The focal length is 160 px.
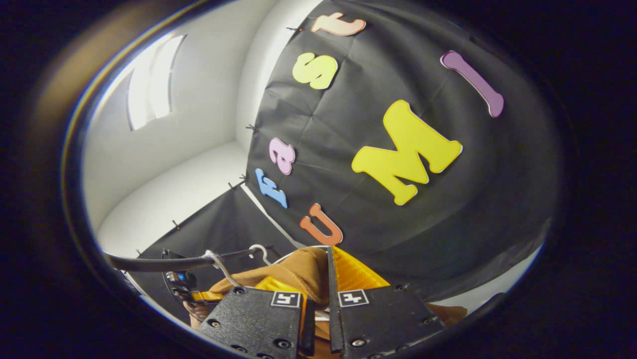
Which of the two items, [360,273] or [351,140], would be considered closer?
[360,273]

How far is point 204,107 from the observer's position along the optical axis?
137.0cm

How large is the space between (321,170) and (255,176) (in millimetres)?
639

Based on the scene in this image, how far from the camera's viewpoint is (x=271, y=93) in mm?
741

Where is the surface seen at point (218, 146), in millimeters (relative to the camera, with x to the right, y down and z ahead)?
(-1452, -590, 1914)

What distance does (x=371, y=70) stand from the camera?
0.413 meters

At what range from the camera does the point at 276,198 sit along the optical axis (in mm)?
1063

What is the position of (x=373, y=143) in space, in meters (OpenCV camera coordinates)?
(0.191, -0.159, 0.536)

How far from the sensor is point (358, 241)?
29.60 inches

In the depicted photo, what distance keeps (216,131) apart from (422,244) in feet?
8.092

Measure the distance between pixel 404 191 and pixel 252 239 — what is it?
1.014 m

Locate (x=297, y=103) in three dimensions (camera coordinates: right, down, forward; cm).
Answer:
(-10.4, -42.5, 67.2)

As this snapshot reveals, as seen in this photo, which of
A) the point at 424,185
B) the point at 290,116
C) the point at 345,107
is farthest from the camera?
the point at 290,116

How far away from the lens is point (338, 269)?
0.103m

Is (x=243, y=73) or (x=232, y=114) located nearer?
(x=243, y=73)

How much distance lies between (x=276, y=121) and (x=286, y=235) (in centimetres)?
88.7

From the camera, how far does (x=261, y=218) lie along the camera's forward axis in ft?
3.681

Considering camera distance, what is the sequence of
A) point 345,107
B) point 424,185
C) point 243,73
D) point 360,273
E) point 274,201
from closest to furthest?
point 360,273 < point 424,185 < point 345,107 < point 274,201 < point 243,73

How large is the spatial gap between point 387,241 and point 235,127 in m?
2.330

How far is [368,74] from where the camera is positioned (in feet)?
1.404

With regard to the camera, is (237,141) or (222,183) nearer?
(222,183)

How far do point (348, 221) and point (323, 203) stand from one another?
0.162 metres

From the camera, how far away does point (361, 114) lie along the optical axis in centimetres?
51.9
